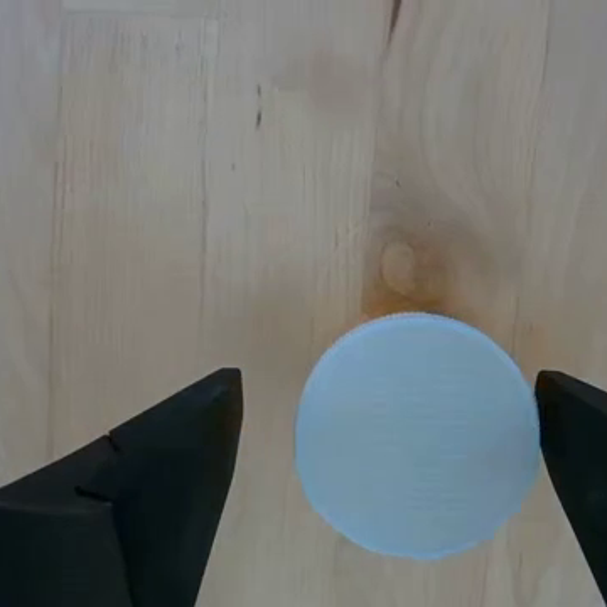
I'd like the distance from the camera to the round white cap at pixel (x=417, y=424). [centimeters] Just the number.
9.8
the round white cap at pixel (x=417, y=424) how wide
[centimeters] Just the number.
4.4
